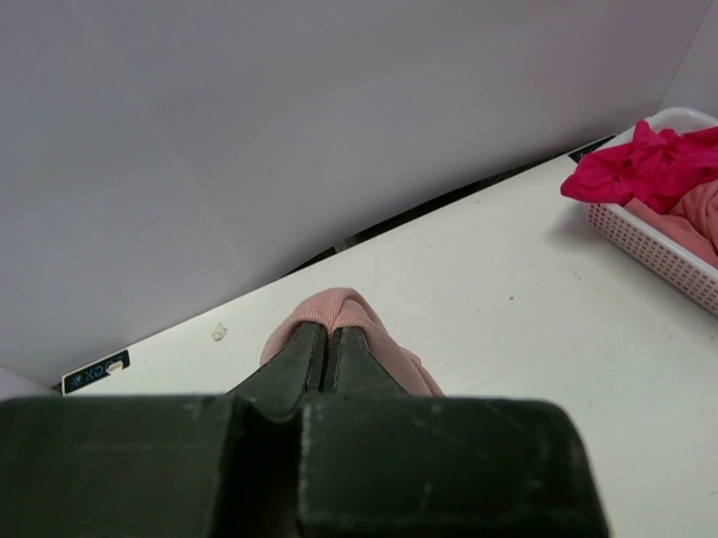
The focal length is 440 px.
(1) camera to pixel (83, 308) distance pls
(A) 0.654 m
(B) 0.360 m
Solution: A
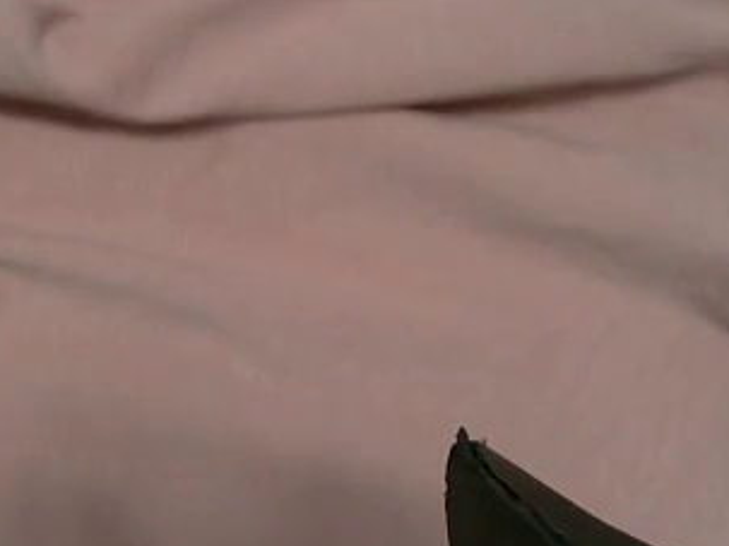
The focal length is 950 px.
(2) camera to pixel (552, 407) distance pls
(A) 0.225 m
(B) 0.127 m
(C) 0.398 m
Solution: A
